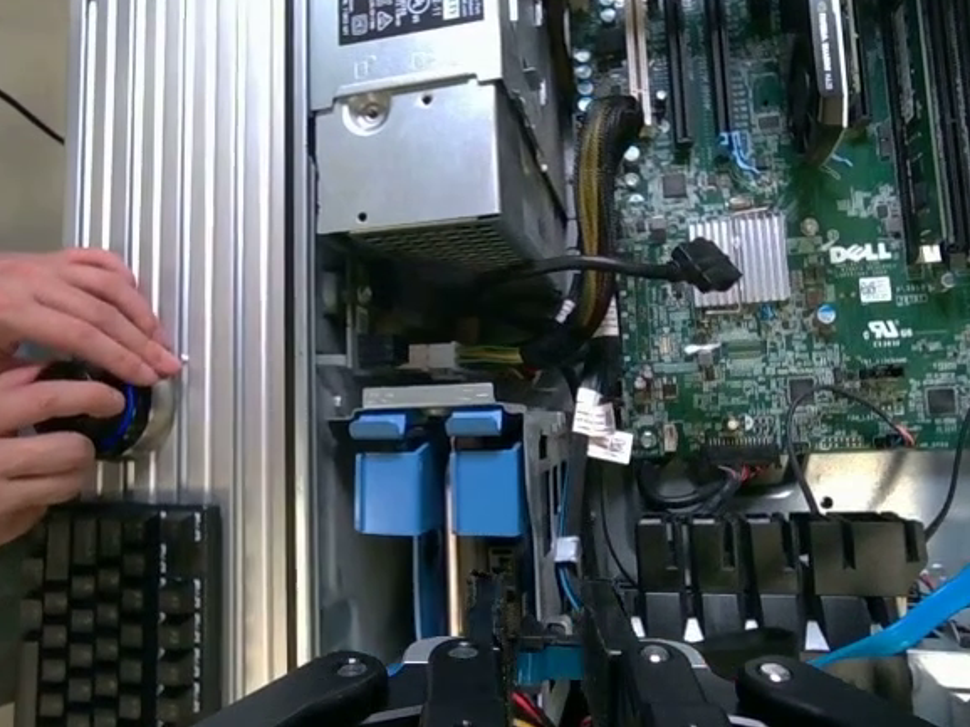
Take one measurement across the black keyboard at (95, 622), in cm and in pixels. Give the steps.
True span ≈ 12.2 cm
Edges: (22, 622), (219, 622)
Span in pixels = 219 − 22 = 197 px
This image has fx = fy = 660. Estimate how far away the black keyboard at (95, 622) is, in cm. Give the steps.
Distance = focal length × true span / span in pixels = 660 × 12.2 / 197 = 40.9 cm
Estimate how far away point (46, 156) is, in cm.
152.8
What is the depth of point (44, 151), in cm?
153.2
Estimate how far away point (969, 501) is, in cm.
30.3
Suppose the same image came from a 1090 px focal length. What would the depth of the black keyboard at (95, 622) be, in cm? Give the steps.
Distance = focal length × true span / span in pixels = 1090 × 12.2 / 197 = 67.5 cm
